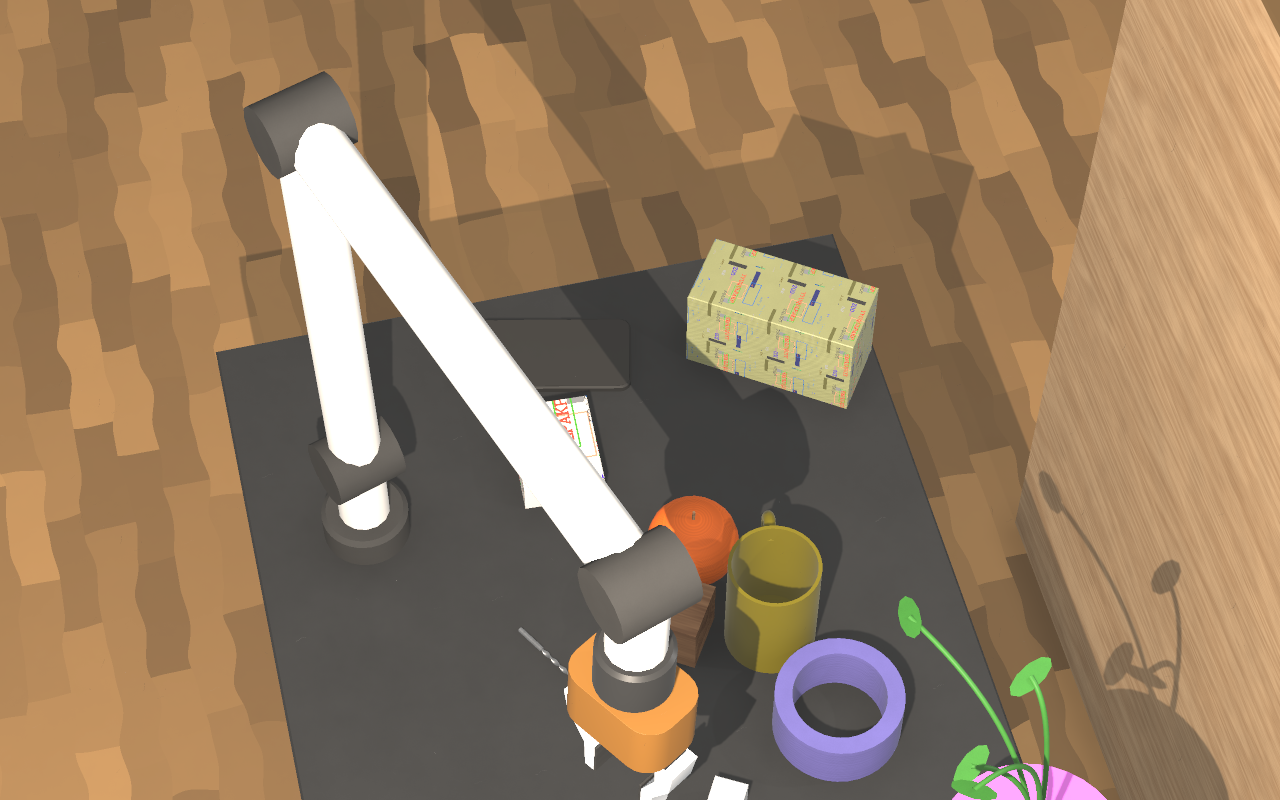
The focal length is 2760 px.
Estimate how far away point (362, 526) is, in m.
2.293
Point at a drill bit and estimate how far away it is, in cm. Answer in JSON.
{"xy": [542, 649], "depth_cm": 226.8}
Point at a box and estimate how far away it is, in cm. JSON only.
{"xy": [780, 323], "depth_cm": 234.9}
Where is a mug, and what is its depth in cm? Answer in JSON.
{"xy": [771, 578], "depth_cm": 227.6}
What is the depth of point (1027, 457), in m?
3.108
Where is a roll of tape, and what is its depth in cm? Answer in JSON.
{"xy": [848, 670], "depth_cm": 223.6}
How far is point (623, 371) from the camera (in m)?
2.423
